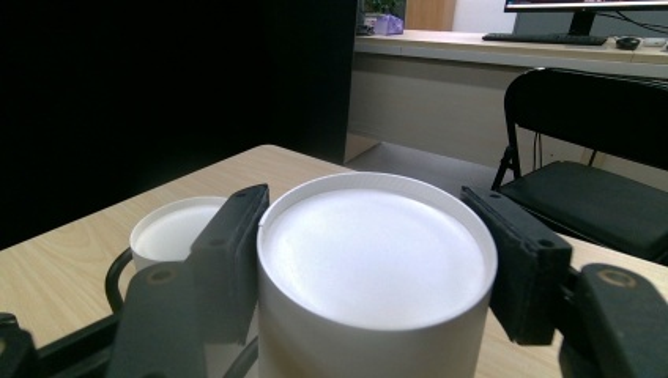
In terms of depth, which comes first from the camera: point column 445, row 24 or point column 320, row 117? Point column 320, row 117.
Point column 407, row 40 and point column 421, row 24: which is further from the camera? Point column 421, row 24.
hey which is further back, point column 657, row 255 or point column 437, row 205 Point column 657, row 255.
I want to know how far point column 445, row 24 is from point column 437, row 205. 4.8 m.
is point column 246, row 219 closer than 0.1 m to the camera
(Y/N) Y.
